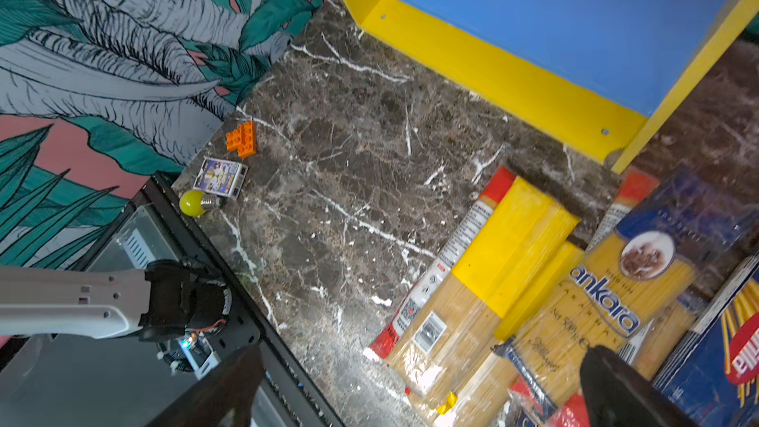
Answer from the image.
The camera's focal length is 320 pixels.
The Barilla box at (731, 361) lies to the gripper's right.
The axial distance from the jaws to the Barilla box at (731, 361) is 5 inches.
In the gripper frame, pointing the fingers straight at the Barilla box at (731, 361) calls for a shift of 12 inches right and 8 inches down.
